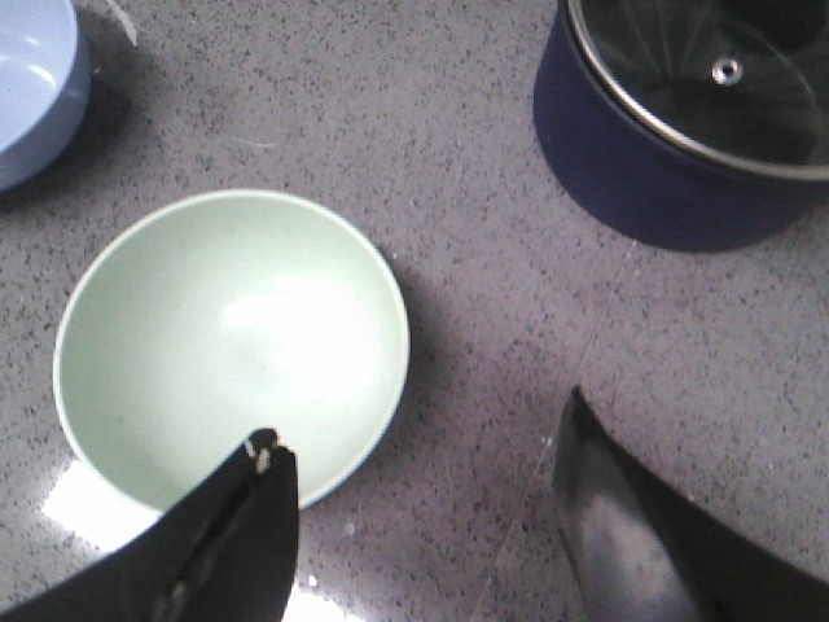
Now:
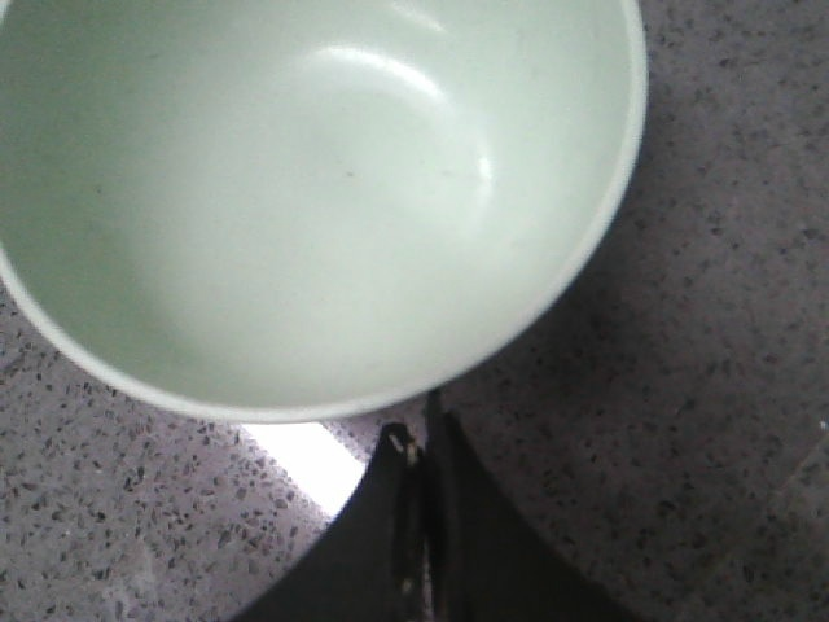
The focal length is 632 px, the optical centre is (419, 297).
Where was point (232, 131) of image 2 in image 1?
[187, 360]
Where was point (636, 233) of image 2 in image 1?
[430, 363]
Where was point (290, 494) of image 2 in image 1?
hidden
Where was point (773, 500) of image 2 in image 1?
[528, 486]
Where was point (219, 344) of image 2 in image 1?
hidden
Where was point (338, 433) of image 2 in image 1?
hidden
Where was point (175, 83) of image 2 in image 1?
[150, 344]
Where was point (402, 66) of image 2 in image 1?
[280, 299]
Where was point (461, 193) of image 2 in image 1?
[332, 364]
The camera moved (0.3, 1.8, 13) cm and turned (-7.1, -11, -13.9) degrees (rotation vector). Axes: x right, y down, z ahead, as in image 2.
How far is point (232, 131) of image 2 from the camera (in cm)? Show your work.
In image 1: (187, 360)
Lens distortion: small
With the camera's turn undone = (187, 360) rotated by (7.1, 11, 13.9) degrees = (318, 240)
Disparity in y = 240 - 131 = 109 px
Pixels from centre = 240 - 297 = -57 px
Depth = (focal length × move down - pixels from centre × move ahead) / disparity = (632 × 1.8 - (-57) × 13) / 109 = (1137.6 - (-741)) / 109 = 1878.6 / 109 = 17.2 cm
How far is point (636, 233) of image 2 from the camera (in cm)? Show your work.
In image 1: (430, 363)
Lens distortion: small
With the camera's turn undone = (430, 363) rotated by (7.1, 11, 13.9) degrees = (545, 301)
Disparity in x = 545 - 636 = -91 px
Pixels from centre = 545 - 419 = 126 px
Depth = (focal length × move right - pixels from centre × move ahead) / disparity = (632 × 0.3 - 126 × 13) / (-91) = (189.6 - 1638) / (-91) = -1448.4 / (-91) = 15.9 cm
